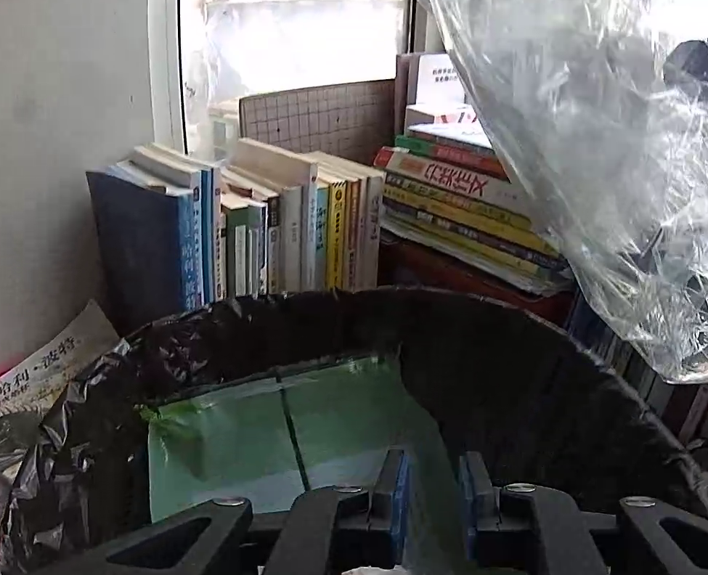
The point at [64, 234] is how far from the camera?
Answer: 54.9 centimeters
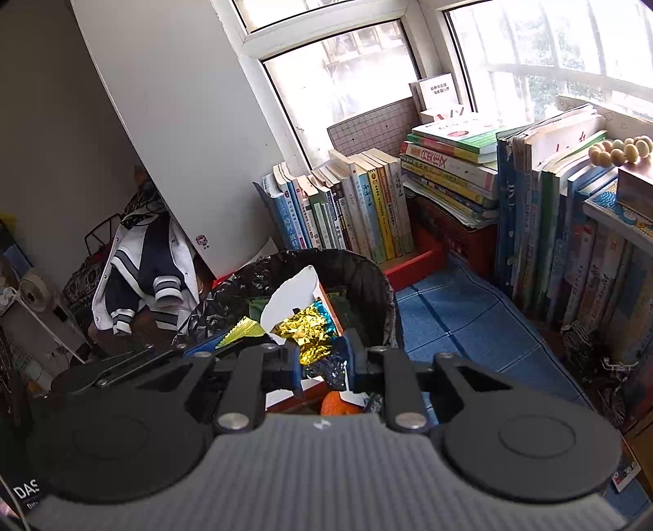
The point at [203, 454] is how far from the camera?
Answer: 4.5 centimeters
